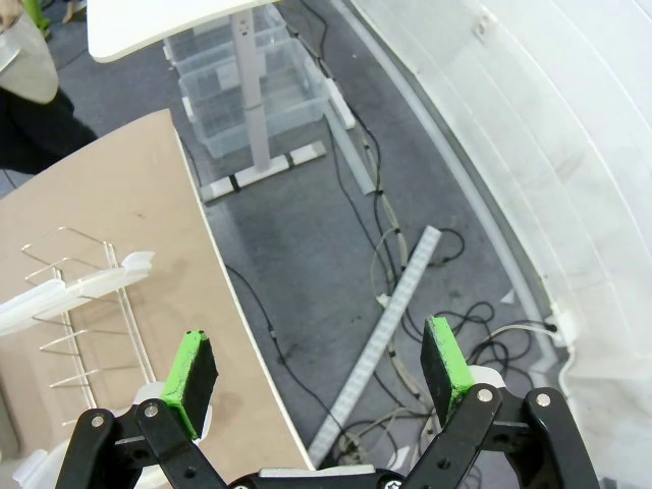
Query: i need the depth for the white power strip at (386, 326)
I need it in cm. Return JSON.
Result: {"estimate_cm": 128.3}
